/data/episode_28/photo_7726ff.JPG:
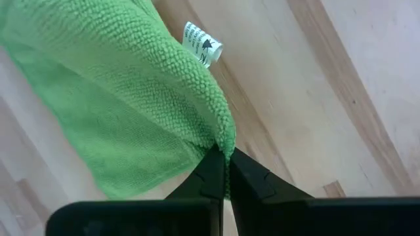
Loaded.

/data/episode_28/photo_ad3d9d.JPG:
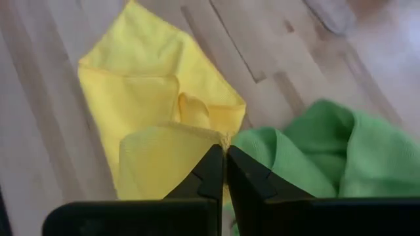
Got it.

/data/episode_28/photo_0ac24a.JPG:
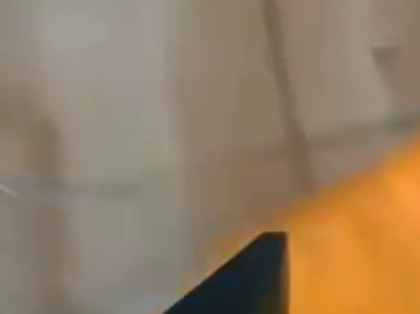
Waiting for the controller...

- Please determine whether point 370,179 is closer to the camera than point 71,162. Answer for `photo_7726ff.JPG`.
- Yes.
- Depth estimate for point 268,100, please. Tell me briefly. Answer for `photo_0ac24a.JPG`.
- Measured from the camera, point 268,100 is 0.295 metres away.
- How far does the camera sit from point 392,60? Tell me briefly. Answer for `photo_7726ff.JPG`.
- The z-distance from the camera to point 392,60 is 0.145 metres.
